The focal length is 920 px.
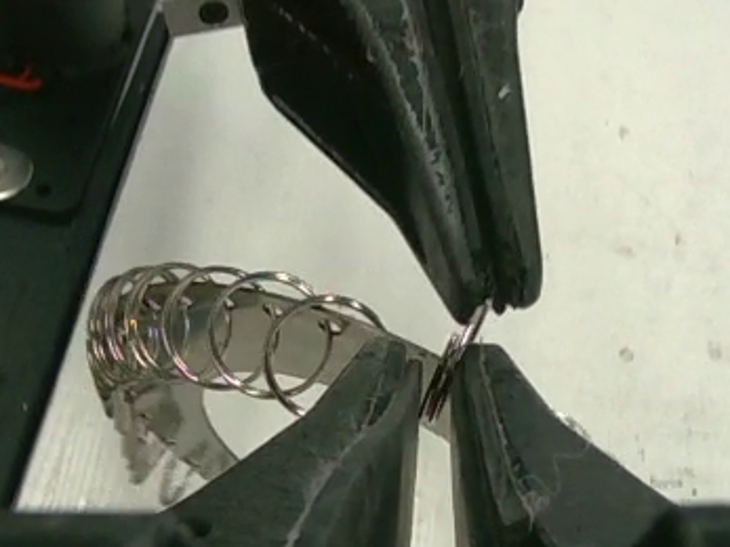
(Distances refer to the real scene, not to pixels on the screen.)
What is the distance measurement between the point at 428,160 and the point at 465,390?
3.7 centimetres

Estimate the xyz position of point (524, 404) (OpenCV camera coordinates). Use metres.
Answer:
(0.020, 0.016, 0.111)

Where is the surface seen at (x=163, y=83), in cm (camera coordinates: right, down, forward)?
(-9.8, -9.4, 46.0)

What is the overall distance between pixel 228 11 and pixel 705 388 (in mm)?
308

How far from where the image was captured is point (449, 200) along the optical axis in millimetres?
140

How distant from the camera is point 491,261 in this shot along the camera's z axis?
0.143m

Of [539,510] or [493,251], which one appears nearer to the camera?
[539,510]

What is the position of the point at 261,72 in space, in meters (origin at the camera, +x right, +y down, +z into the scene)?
(-0.020, -0.041, 0.187)

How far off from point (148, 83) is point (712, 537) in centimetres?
45.2

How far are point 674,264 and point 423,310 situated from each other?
0.134 meters

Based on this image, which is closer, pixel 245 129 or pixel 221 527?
pixel 221 527

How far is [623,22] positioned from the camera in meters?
0.537

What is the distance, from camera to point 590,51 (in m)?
0.519

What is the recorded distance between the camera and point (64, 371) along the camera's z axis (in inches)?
14.80

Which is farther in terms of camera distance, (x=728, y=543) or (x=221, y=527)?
(x=221, y=527)

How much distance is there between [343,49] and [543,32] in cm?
37.8

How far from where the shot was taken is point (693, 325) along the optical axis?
430 millimetres

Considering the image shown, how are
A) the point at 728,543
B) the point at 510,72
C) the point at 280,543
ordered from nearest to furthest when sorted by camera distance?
the point at 728,543, the point at 280,543, the point at 510,72

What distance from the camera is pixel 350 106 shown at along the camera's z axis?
0.575ft

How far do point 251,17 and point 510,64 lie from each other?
6.4cm

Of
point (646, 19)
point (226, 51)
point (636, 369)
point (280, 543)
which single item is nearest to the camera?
point (280, 543)

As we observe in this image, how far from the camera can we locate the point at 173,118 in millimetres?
449

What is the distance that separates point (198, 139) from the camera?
44.5 centimetres
